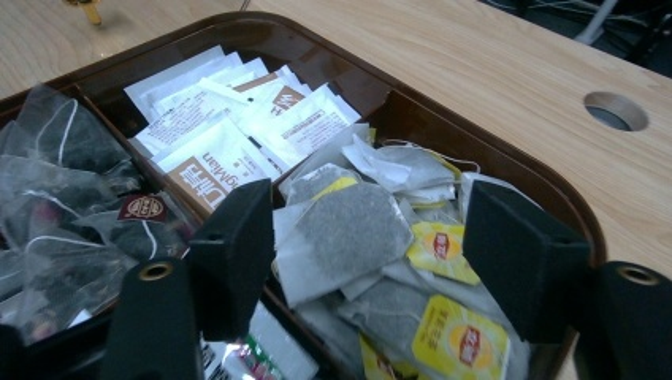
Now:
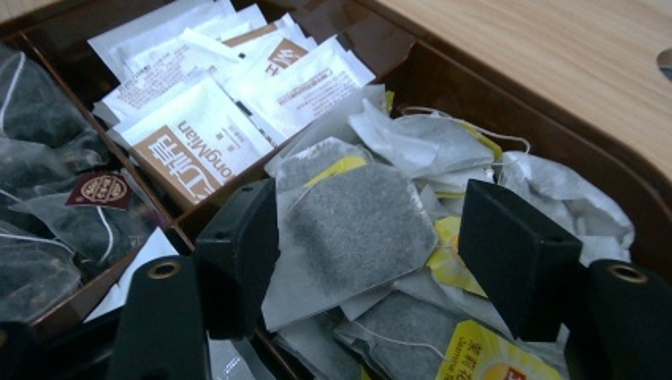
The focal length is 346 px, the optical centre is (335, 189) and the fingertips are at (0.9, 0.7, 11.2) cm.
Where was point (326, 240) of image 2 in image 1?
[330, 238]
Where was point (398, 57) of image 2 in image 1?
[378, 101]
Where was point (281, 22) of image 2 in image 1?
[280, 72]
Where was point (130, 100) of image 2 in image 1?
[159, 136]
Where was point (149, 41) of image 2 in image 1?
[172, 88]
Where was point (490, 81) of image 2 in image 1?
[450, 120]
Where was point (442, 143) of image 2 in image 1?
[414, 166]
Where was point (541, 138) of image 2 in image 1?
[489, 162]
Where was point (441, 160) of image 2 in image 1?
[413, 179]
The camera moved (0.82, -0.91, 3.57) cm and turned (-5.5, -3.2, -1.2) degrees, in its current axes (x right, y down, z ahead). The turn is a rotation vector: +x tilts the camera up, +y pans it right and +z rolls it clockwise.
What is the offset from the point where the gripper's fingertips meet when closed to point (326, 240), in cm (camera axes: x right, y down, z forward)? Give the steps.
Same point in image 1: (330, 238)
Lens distortion: small
With the camera's turn undone = (330, 238) rotated by (5.5, 3.2, 1.2) degrees = (349, 205)
Shift in y = 205 - 240 = -35 px
Pixels from centre = 205 - 189 = 16 px
Depth = (focal length * move down - pixels from centre * move ahead) / shift = (346 * (-0.91) - 16 * 3.57) / (-35) = (-314.86 - 57.12) / (-35) = -371.98 / (-35) = 10.6 cm
Right of the camera = (x - centre x) * depth / focal length = (326 - 335) * 10.6 / 346 = -0.3 cm
Down from the camera = (y - centre y) * depth / focal length = (240 - 189) * 10.6 / 346 = 1.6 cm
From the fingertips = (right, down, depth) - fingertips = (-0.3, 1.6, 10.6) - (0.9, 0.7, 11.2) = (-1.2, 0.9, -0.6) cm
Would closing now pinch that exact spot? yes
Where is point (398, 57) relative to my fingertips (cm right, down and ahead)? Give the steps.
Same point in image 1: (378, 101)
Lens distortion: small
With the camera's turn undone = (378, 101) rotated by (5.5, 3.2, 1.2) degrees = (402, 65)
Shift in y = 65 - 57 = 8 px, too small to triangulate
Depth ≈ 16.2 cm
Right of the camera = (x - centre x) * depth / focal length = (398 - 335) * 16.2 / 346 = 2.9 cm
Down from the camera = (y - centre y) * depth / focal length = (57 - 189) * 16.2 / 346 = -6.2 cm
From the fingertips = (right, down, depth) - fingertips = (2.9, -6.2, 16.2) - (0.9, 0.7, 11.2) = (2.0, -6.9, 5.0) cm
Would closing now pinch that exact spot? no
